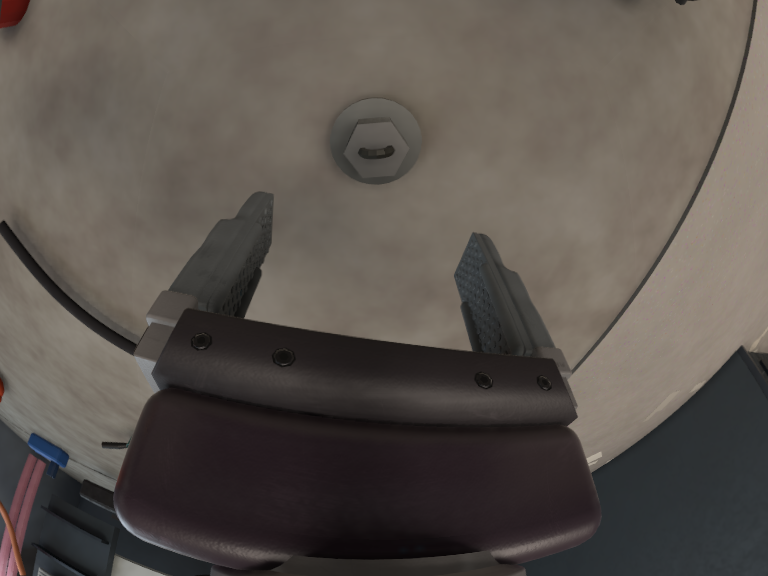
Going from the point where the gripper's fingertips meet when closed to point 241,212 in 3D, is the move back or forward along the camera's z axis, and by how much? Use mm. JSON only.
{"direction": "back", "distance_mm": 35}

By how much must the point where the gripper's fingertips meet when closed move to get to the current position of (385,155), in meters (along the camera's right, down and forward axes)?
(0.008, -0.075, 0.075)

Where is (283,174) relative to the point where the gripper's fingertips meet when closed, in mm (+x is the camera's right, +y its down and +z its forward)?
(-88, -82, 128)

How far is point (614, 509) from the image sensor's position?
895 mm

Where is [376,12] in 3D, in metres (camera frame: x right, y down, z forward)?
(-0.006, -0.221, 0.190)

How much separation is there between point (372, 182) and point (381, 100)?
0.08m

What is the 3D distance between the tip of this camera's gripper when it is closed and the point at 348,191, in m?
0.16

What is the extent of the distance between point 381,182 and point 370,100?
76 mm

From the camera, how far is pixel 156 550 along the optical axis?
2.21 metres

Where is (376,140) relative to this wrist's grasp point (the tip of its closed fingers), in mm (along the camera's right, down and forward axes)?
(1, -90, 79)

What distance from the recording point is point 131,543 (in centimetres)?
211.6

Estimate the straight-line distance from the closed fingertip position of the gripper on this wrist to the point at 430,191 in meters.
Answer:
0.17

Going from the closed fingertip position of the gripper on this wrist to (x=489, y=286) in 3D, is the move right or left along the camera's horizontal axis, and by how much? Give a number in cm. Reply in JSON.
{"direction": "right", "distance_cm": 4.7}

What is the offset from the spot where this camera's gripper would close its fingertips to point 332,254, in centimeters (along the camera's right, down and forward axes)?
(-4.9, -1.1, 18.7)

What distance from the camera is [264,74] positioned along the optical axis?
0.715 ft

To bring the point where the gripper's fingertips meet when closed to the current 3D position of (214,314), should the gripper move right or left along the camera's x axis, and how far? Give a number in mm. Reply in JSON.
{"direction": "left", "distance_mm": 31}

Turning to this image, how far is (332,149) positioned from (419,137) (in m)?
0.08

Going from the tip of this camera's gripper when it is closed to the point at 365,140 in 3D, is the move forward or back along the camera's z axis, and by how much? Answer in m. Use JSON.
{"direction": "forward", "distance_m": 0.079}

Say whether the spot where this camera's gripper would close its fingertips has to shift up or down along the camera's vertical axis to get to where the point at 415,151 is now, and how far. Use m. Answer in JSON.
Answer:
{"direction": "up", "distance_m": 0.095}

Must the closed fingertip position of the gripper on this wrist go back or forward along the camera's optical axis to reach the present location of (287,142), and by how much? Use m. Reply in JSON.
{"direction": "forward", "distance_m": 0.108}
